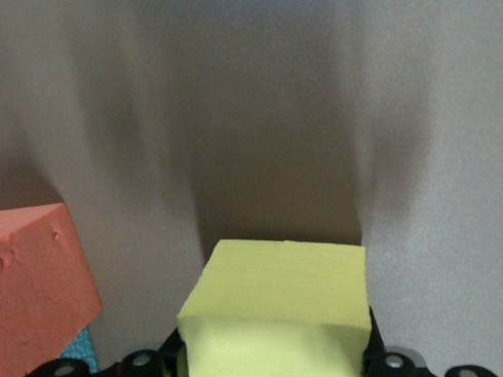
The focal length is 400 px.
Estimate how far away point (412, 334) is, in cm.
19.1
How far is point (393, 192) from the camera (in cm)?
17.0
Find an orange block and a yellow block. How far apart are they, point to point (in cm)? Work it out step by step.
Orange block: at (35, 292), depth ≈ 16.5 cm
Yellow block: at (275, 315), depth ≈ 12.4 cm
Difference across the image ≈ 10.4 cm
Depth difference = 16.5 - 12.4 = 4.1 cm
Distance = √(difference across the image² + depth difference²) = √(10.4² + 4.1²) = 11.2 cm
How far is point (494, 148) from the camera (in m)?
0.161
